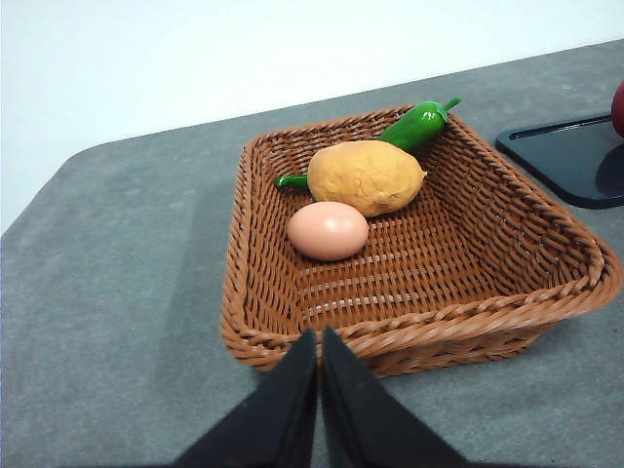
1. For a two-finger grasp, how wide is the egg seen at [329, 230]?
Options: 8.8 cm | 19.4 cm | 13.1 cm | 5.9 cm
5.9 cm
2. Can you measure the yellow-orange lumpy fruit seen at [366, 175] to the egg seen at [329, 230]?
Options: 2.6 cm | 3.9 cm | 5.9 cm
5.9 cm
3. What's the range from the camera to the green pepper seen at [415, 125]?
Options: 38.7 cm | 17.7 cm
38.7 cm
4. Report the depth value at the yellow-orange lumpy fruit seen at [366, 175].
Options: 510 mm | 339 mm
339 mm
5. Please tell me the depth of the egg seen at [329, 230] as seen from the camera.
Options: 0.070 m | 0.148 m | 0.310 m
0.310 m
